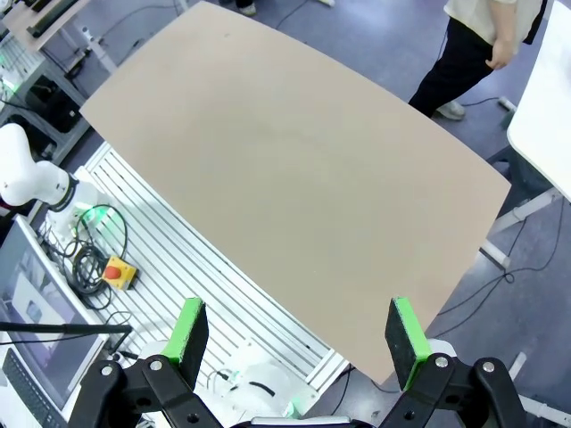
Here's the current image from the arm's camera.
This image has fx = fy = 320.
From the camera's point of view, is the spot at pixel (103, 318) more than 40 centimeters away? (Y/N)
=> Y
From the camera's point of view, is the spot at pixel (44, 144) more than 80 centimeters away? (Y/N)
=> Y
From the camera's point of view, is the spot at pixel (198, 221) more than 120 centimeters away? (Y/N)
=> N
From the camera's point of view, is the spot at pixel (78, 291) more than 59 centimeters away? (Y/N)
=> Y
From the camera's point of view, is the spot at pixel (144, 155) more than 130 centimeters away? (Y/N)
=> N
From the camera's point of view, is the spot at pixel (169, 178) more than 41 centimeters away? (Y/N)
=> Y
Could you work out the distance between the spot at pixel (169, 178) and the spot at pixel (103, 318) in cm?
=> 48.5 centimeters
please estimate depth for the spot at pixel (320, 33)
Give it in cm.
=> 200.4 centimeters
